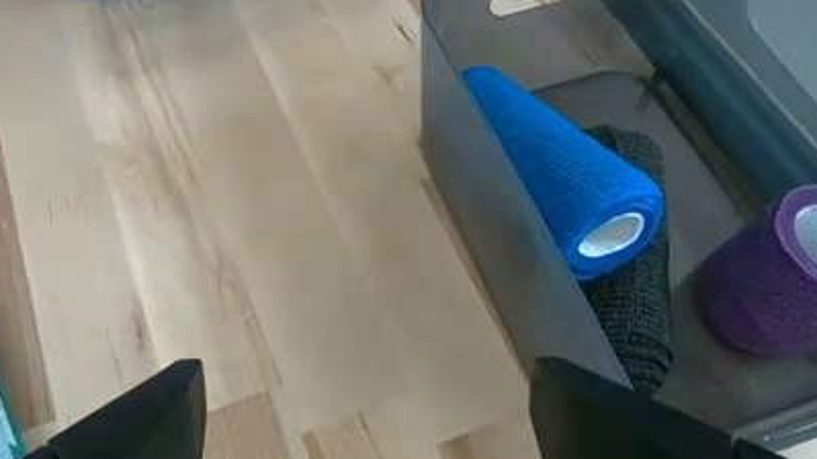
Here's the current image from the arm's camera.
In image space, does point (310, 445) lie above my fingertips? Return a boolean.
False

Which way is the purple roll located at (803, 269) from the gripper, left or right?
right

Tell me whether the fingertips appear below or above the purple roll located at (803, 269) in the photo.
Below

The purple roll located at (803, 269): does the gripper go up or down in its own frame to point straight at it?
down

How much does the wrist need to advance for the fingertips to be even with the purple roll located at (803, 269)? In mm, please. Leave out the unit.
113

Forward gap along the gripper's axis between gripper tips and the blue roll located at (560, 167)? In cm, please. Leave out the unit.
12.9

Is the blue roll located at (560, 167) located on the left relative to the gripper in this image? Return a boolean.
False

